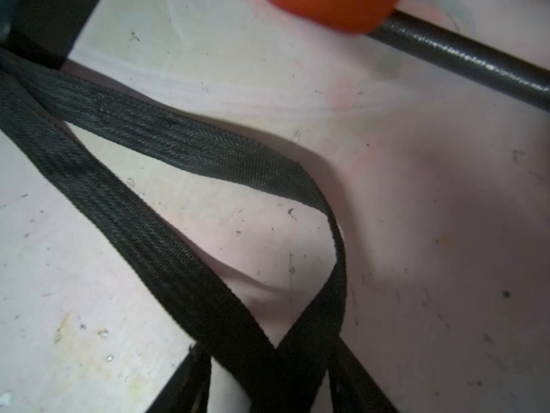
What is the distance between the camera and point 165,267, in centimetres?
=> 10.6 cm
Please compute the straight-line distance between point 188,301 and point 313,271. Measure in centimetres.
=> 5.9 cm
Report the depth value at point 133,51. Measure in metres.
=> 0.136 m
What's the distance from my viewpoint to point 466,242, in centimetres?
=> 11.4 cm
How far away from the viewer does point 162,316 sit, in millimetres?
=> 106 mm
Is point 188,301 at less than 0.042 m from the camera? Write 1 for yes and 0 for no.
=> 0
